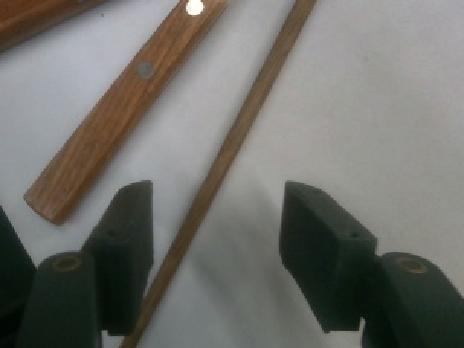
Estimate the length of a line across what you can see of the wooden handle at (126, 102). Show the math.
Real size: about 1.4 cm
Edge pixels: (108, 88), (142, 114)
Size in the image = sqrt((142 - 108)^2 + (114 - 88)^2) = 43 px
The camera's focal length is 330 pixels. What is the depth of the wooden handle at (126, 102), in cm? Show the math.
Distance = focal length * real size / size in the image = 330 * 1.4 / 43 = 10.7 cm
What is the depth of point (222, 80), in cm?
12.2
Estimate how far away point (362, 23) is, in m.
0.121
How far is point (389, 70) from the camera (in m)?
0.120
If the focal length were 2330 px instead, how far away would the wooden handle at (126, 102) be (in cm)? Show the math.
Distance = focal length * real size / size in the image = 2330 * 1.4 / 43 = 75.9 cm
